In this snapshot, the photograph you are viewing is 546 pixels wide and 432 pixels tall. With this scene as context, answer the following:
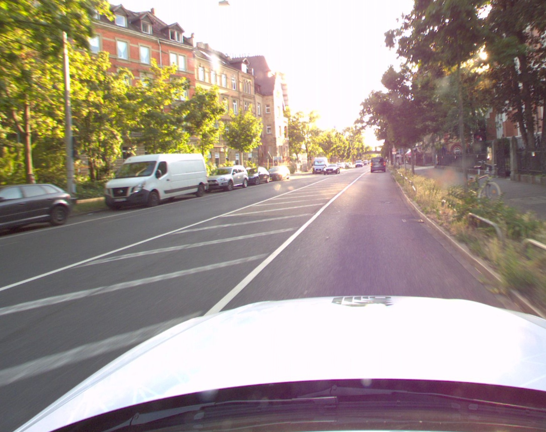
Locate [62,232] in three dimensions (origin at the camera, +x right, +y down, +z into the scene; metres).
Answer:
(-5.44, 0.30, 11.54)

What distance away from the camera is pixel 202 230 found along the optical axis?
923 centimetres

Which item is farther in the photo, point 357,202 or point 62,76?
point 62,76

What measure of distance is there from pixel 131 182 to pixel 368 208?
10.7 meters

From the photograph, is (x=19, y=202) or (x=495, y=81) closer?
(x=19, y=202)

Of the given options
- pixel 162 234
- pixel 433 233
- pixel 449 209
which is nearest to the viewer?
pixel 433 233

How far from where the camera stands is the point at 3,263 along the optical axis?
7.67m

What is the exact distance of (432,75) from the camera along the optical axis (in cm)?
1085

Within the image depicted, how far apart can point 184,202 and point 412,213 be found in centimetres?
1175

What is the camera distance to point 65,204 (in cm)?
1410

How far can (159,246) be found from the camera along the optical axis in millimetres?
7673

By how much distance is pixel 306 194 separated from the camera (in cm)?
1745

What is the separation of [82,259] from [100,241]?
1.86 metres

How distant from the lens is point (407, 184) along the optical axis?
52.2 ft

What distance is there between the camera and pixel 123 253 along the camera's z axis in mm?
7436

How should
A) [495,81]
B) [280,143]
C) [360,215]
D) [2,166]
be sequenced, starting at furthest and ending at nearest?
[280,143] > [2,166] > [495,81] > [360,215]

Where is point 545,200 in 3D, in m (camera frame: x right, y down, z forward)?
(6.99, -0.28, 8.09)

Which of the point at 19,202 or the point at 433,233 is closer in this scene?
the point at 433,233

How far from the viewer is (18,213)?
1254cm

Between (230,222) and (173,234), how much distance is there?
1.65 m

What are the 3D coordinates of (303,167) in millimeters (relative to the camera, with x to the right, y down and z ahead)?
(5840, -8594, 65123)

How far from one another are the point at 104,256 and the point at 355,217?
5686 millimetres

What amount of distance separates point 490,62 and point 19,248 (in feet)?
35.8
